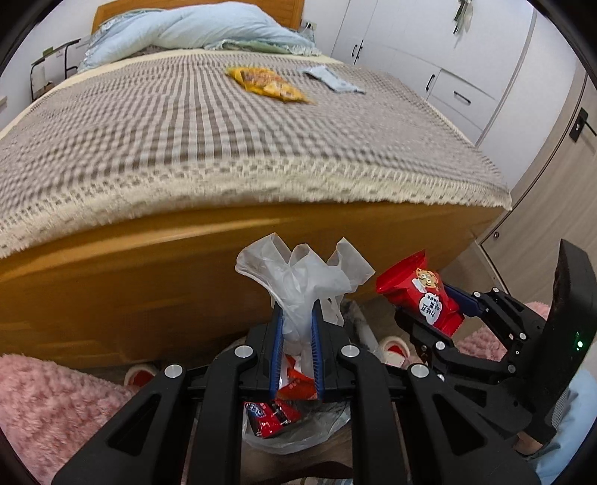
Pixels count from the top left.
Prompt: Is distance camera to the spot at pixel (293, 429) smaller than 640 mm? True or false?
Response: true

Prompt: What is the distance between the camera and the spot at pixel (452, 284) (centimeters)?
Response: Looks like 76.4 cm.

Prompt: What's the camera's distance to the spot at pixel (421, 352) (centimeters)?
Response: Estimated at 13.8 cm.

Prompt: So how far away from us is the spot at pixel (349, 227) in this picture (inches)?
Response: Depth: 8.4 in.

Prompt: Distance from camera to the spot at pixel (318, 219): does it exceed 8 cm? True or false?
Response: true

